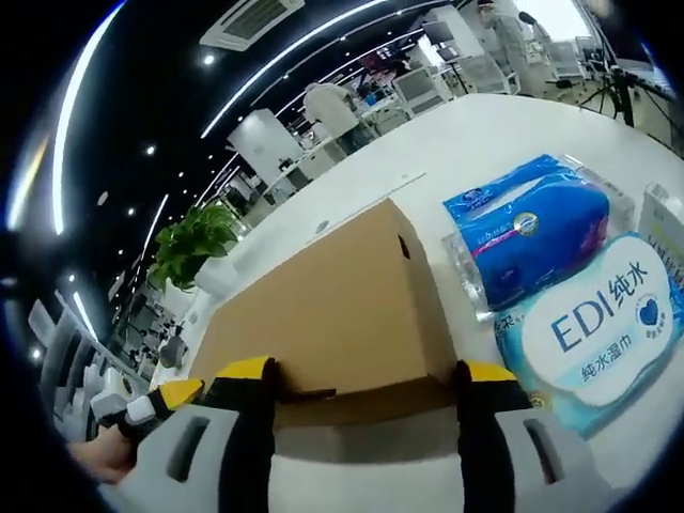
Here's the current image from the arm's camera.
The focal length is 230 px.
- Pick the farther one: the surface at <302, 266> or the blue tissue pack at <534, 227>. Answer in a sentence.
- The surface at <302, 266> is deeper.
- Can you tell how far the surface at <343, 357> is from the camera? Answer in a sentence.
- I'd estimate 0.092 m.
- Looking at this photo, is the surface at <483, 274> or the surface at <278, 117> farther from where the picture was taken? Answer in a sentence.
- The surface at <278, 117> is the more distant one.
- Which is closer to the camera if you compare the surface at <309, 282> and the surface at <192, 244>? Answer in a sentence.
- The surface at <309, 282> sits closer.
